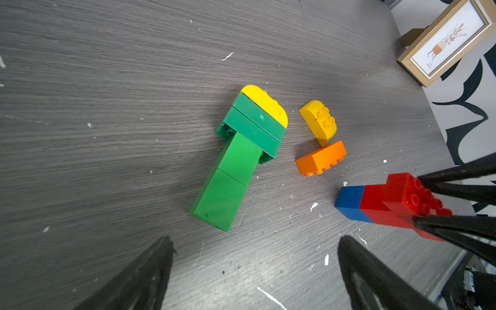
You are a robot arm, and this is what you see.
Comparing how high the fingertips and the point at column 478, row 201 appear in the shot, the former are lower.
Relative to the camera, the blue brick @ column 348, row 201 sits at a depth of 22.6 cm.
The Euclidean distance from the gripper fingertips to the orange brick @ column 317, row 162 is 13.6 cm.
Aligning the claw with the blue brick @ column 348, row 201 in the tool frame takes 12.5 cm right and 7.1 cm down.
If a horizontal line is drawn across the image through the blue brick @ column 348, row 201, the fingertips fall below it.
